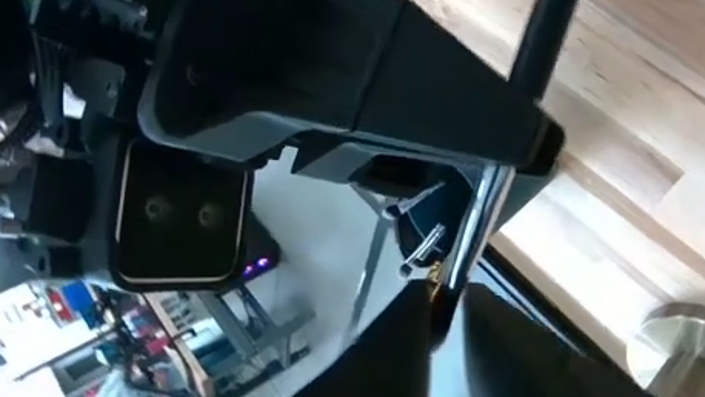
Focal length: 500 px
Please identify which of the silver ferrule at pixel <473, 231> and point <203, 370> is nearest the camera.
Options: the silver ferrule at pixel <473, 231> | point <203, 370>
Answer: the silver ferrule at pixel <473, 231>
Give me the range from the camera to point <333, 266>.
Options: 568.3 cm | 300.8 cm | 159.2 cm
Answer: 300.8 cm
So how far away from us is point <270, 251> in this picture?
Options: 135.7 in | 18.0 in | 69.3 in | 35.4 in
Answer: 135.7 in
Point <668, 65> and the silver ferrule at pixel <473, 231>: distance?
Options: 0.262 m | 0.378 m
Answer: 0.262 m
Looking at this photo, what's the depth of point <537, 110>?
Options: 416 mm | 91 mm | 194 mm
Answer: 91 mm
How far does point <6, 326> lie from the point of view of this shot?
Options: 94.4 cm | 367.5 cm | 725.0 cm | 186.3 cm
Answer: 367.5 cm
